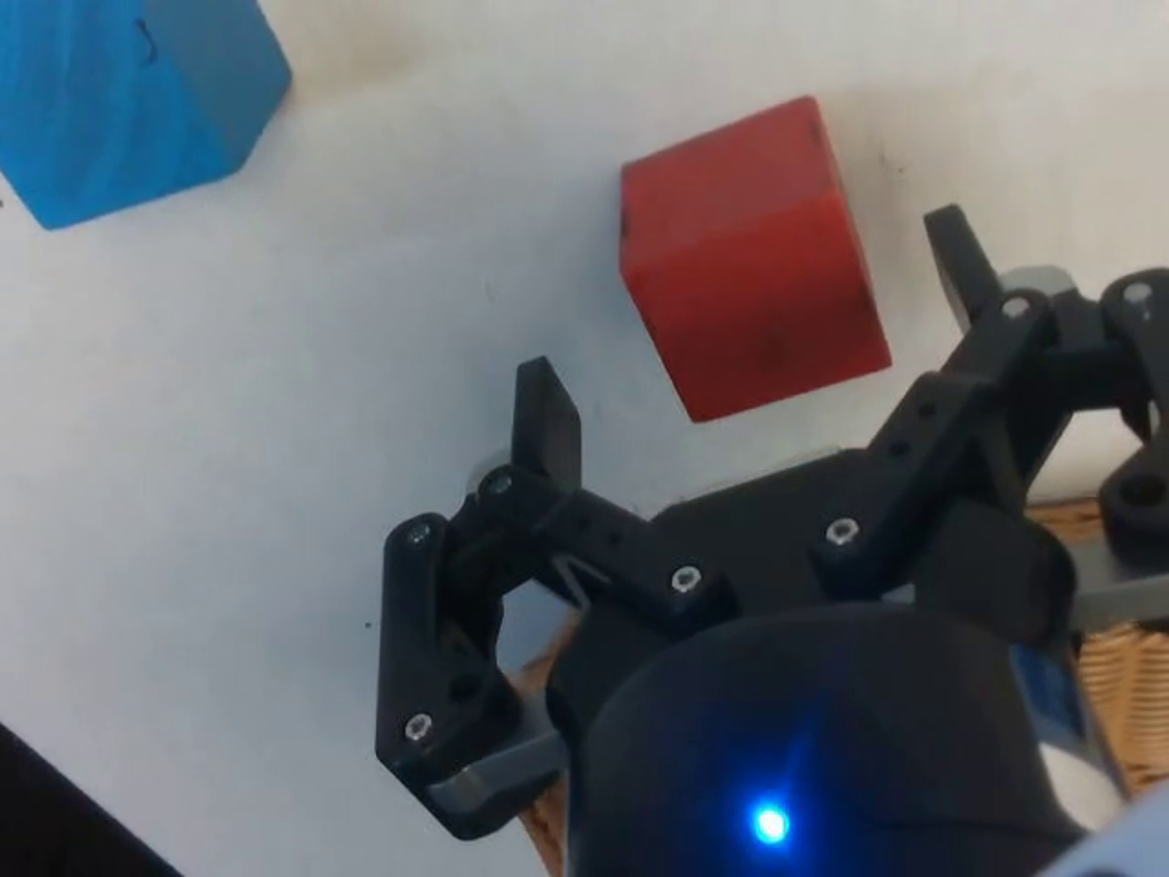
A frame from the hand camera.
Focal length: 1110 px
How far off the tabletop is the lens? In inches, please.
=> 10.1 inches
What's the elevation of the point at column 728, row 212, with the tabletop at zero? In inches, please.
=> 1.8 inches
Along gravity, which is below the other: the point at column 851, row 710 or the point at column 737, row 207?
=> the point at column 737, row 207
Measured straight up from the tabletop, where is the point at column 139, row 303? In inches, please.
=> 0.0 inches
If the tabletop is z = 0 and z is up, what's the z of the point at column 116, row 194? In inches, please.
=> 2.0 inches
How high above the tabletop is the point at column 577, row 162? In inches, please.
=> 0.0 inches
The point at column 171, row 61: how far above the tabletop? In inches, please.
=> 2.0 inches
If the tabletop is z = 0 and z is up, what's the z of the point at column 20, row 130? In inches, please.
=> 2.0 inches
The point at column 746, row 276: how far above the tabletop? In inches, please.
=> 2.1 inches
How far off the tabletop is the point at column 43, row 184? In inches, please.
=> 2.0 inches
